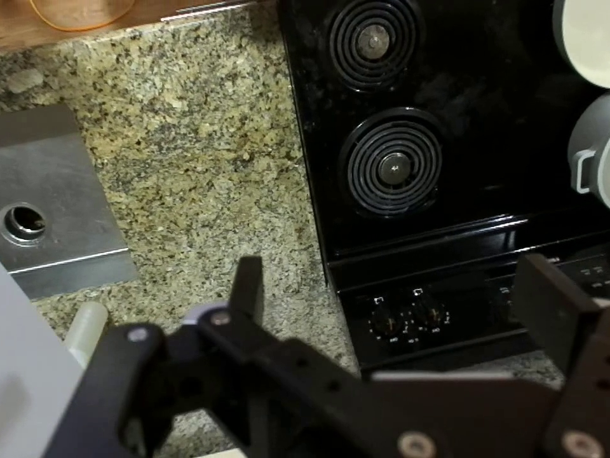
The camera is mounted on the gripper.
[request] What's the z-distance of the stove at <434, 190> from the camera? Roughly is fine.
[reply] 945 millimetres
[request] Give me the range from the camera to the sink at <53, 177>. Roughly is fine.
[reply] 1044 millimetres
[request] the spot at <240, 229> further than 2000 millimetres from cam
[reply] no
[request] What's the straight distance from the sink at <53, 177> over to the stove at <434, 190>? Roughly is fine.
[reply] 833 millimetres
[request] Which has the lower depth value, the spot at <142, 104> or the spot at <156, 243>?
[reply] the spot at <142, 104>
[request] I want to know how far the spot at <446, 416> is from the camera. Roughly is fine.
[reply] 86 millimetres
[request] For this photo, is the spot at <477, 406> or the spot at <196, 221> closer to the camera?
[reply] the spot at <477, 406>
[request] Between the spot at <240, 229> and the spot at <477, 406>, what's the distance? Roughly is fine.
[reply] 917 millimetres
